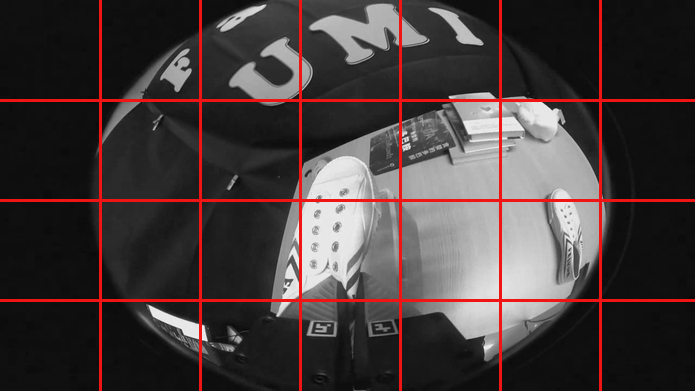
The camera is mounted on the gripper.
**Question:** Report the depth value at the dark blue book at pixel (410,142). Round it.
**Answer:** 46cm

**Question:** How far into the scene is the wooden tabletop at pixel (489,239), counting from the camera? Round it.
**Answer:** 28cm

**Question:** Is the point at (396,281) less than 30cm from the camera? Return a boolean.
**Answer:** True

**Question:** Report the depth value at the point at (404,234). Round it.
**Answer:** 26cm

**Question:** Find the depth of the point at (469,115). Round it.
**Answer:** 35cm

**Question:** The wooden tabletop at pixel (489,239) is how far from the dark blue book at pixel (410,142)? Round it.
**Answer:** 36cm

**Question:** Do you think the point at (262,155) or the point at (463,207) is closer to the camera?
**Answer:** The point at (463,207)

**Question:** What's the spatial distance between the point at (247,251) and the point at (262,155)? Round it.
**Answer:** 63cm

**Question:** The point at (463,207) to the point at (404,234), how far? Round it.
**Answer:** 20cm

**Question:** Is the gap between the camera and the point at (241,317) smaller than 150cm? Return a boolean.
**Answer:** True

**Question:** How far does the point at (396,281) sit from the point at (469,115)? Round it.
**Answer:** 49cm

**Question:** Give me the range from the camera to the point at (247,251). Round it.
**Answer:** 83cm

